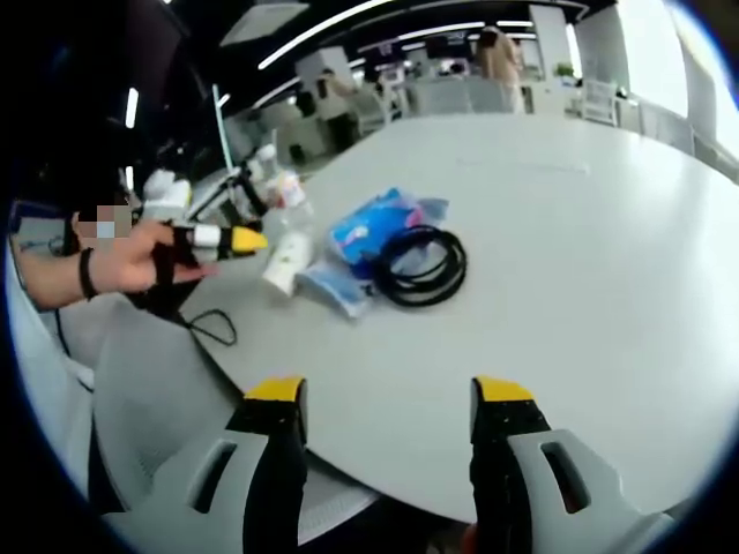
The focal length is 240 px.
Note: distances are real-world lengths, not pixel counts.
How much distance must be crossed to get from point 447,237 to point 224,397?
346 mm

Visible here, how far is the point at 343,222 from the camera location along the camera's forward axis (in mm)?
328

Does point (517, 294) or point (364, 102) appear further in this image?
point (364, 102)

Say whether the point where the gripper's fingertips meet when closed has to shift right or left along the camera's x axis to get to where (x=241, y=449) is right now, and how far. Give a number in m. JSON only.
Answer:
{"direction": "left", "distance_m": 0.052}

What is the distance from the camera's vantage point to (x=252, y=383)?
234mm

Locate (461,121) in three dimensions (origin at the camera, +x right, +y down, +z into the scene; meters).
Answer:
(0.304, -0.559, 0.759)

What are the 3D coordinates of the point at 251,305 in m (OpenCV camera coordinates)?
(-0.198, 0.053, 0.338)

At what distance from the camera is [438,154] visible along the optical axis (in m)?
0.549

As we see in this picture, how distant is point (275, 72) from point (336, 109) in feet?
6.239

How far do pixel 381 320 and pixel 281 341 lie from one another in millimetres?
127

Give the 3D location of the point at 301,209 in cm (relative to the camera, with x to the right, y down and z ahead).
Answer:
(-14.0, -11.1, 41.5)

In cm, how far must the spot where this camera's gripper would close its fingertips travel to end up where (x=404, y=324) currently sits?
11.5

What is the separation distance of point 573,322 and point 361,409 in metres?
0.214

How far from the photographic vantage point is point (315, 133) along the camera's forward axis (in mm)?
3466

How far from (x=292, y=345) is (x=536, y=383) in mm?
252

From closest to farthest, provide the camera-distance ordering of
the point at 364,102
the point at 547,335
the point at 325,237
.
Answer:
the point at 547,335, the point at 325,237, the point at 364,102

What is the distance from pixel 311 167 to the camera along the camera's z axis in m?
3.402

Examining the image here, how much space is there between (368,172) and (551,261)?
0.472m

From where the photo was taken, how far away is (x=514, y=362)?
0.177m

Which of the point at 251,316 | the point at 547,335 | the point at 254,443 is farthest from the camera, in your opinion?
the point at 251,316

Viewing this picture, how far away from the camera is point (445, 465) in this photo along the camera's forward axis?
0.135 meters

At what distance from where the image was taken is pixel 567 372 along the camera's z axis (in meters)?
0.150

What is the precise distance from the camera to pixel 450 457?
0.139 meters

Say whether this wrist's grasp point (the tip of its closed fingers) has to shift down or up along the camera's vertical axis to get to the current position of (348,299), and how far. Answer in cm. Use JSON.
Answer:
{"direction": "up", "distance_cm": 2.4}

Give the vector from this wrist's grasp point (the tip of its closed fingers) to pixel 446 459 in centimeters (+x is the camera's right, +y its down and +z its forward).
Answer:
(3.8, 8.7, 1.1)

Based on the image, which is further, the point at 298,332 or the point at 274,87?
the point at 274,87

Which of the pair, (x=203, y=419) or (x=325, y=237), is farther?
(x=325, y=237)
